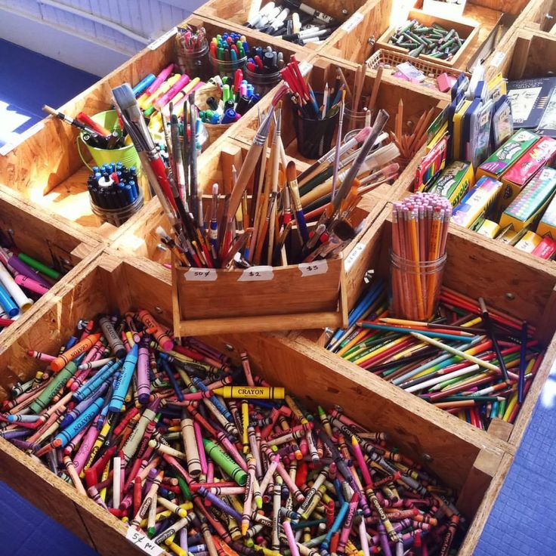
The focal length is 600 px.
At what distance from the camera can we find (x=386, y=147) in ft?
3.50

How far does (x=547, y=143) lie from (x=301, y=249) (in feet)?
2.67

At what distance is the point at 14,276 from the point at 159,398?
0.49m

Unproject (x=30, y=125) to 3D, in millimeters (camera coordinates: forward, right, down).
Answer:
(2744, -1140, -702)

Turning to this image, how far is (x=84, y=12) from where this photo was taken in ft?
9.71

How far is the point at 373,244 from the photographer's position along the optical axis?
1316mm

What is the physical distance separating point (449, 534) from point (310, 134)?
1032mm

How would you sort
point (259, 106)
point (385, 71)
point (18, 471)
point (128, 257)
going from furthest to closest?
point (385, 71)
point (259, 106)
point (128, 257)
point (18, 471)

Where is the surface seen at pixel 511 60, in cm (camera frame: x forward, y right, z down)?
(187, 73, -68)

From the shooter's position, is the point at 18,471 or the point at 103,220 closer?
the point at 18,471

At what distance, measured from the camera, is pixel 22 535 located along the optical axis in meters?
1.47

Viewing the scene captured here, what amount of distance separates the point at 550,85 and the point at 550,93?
5 centimetres

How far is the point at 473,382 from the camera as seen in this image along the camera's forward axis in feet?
3.97

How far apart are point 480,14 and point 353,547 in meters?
1.96

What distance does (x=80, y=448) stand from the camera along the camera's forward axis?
1.11 m

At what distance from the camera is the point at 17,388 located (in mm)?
1168

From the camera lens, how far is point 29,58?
3.24 meters

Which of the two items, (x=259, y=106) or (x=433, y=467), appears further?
(x=259, y=106)

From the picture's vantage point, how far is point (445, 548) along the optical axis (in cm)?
104

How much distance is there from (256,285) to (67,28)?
2.59 meters

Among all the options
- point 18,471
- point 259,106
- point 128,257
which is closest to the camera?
point 18,471

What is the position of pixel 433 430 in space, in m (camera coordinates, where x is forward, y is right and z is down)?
(1.05, 0.27, 0.27)
